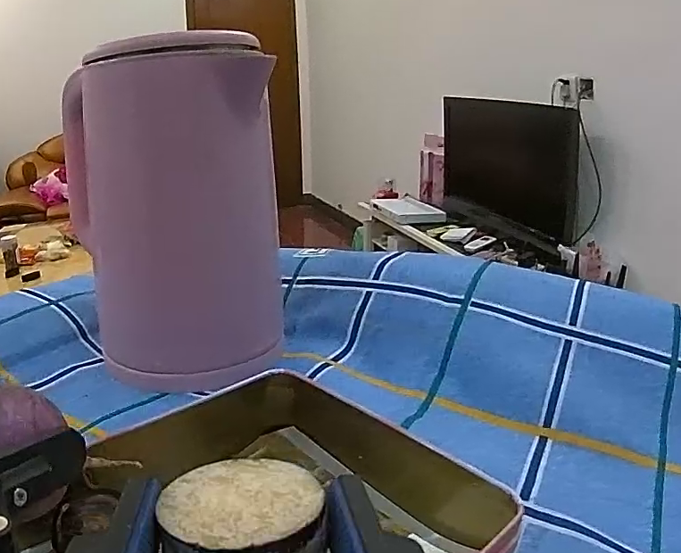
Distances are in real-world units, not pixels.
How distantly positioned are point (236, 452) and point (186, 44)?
23.2 centimetres

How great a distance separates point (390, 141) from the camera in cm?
309.2

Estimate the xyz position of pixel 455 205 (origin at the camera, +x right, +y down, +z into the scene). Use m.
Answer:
(0.485, -0.300, 2.254)

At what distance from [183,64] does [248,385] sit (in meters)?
0.18

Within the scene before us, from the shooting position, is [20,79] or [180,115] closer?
[180,115]

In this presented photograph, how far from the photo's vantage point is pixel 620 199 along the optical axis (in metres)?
1.58

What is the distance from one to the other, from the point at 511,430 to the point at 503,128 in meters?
1.78

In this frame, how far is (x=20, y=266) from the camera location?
1649 millimetres

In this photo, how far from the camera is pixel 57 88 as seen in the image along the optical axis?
366.0 centimetres

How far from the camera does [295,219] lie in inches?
162.00

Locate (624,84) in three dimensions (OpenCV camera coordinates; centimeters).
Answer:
(91.0, -62.0, 149.0)

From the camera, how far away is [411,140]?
284.8cm

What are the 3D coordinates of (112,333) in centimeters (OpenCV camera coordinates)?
(-15.5, 3.7, 35.1)

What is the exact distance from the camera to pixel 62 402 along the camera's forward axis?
1.030ft

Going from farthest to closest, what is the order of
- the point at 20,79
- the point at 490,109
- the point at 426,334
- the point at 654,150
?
1. the point at 20,79
2. the point at 490,109
3. the point at 654,150
4. the point at 426,334

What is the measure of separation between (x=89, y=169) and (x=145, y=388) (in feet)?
0.50

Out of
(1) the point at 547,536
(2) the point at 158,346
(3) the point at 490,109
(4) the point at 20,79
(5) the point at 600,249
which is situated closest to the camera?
(1) the point at 547,536

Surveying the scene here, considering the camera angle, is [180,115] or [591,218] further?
[591,218]

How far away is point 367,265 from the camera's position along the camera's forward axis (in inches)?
17.40

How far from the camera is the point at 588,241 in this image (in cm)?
173.6

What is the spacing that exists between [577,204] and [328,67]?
2620 millimetres

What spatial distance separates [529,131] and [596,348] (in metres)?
1.61

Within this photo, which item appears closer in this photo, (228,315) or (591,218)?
(228,315)
